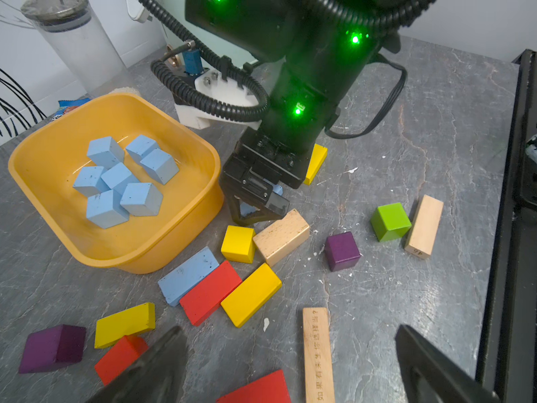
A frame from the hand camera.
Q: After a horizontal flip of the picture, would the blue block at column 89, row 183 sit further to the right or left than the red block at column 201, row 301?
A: right
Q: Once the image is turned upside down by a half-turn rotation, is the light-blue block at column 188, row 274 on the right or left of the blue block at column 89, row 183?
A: left
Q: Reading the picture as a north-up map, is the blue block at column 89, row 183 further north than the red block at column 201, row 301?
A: yes
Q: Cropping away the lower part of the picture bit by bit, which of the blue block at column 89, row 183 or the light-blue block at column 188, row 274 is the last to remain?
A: the blue block
